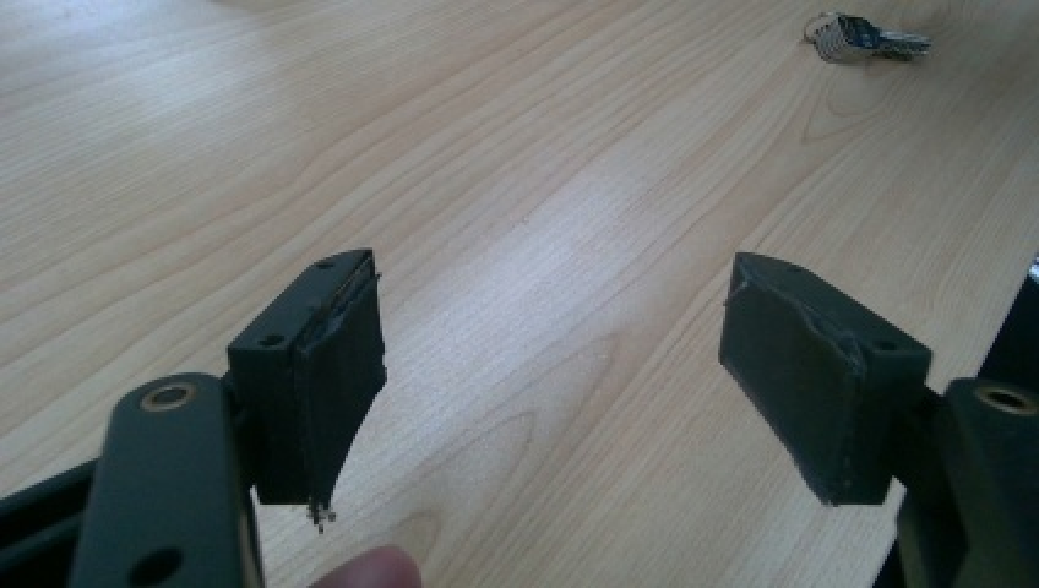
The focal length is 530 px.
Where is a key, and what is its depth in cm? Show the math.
Position in the image: (863, 37)
Endpoints: (804, 37), (927, 37)
Size in the image = 927 - 804 = 123 px
Real size: about 6.1 cm
Depth = focal length * real size / size in the image = 530 * 6.1 / 123 = 26.3 cm
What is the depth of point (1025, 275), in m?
0.213
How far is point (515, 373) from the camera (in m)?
0.168
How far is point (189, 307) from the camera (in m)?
0.167
